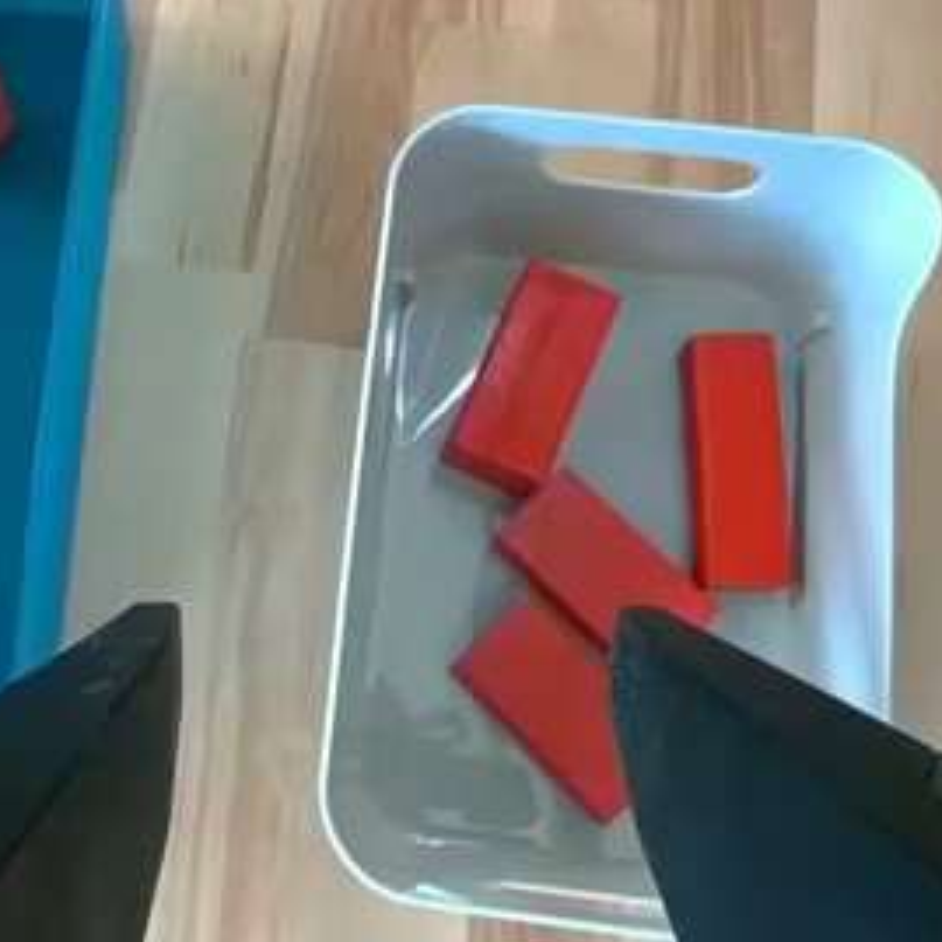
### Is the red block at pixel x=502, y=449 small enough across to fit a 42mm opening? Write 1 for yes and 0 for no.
1

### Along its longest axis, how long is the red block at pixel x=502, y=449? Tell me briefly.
close to 63mm

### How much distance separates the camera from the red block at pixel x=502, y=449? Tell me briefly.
Depth: 318mm.

